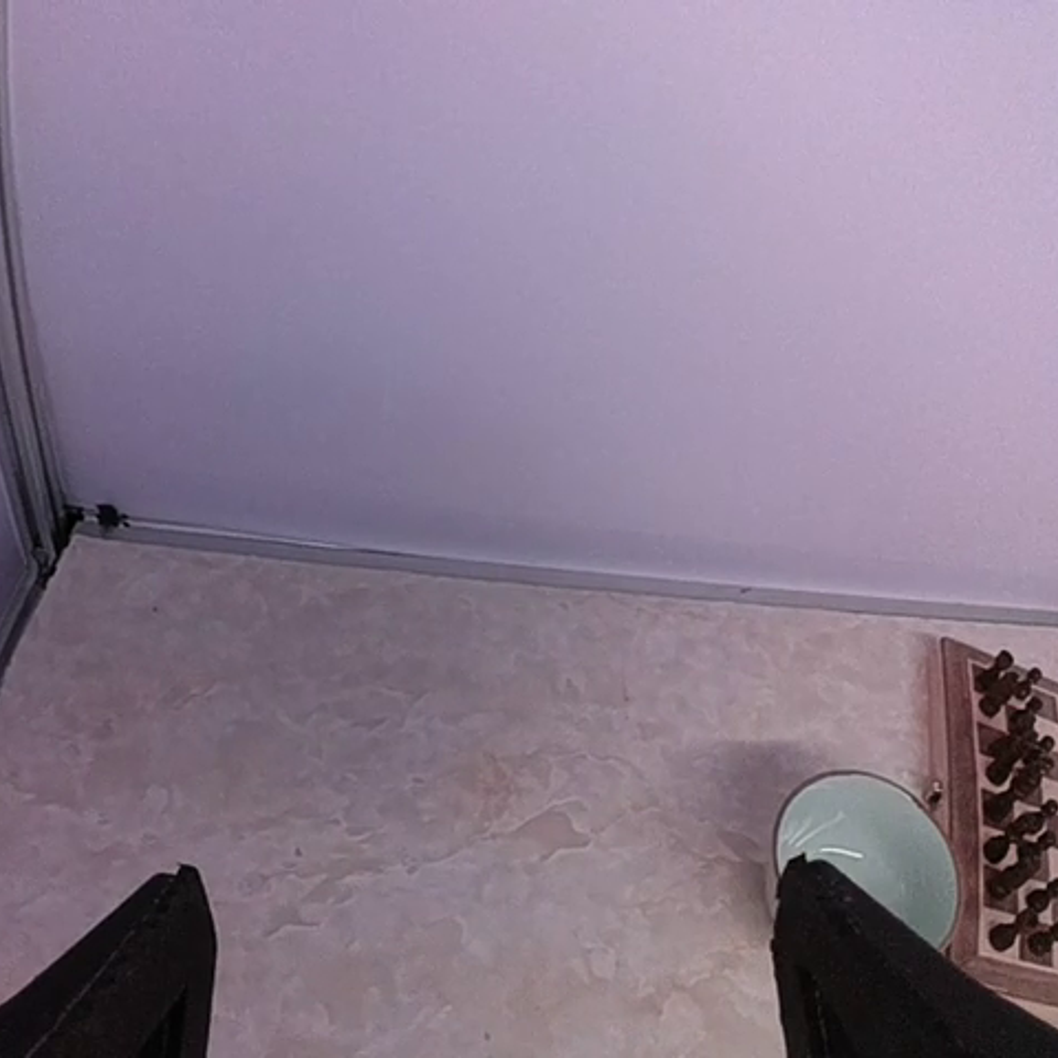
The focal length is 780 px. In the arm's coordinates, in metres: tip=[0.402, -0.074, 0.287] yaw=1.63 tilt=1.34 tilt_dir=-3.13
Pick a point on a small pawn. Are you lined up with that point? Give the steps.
Small pawn: at (1054, 935)
Spot straight below the gripper: below the image
Error right in the image ~ 0.378 m
Error up in the image ~ 0.056 m
Image right, in the arm's axes = (cos(yaw), sin(yaw)) = (cos(1.63), sin(1.63)) = (-0.059, 0.998)
Image up, in the arm's axes = (-sin(yaw), cos(yaw)) = (-0.998, -0.059)
Move = error right * image right + error up * image up = 0.378 * (-0.059, 0.998) + 0.056 * (-0.998, -0.059) = (-0.078, 0.374) m
Goal = tip + move = (0.402, -0.074) + (-0.078, 0.374) = (0.324, 0.300) m
Length of the move = sqrt((-0.078)**2 + 0.374**2) = 0.382 m
Lined up (within 0.02 m)? 0.382 >= 0.02, so no
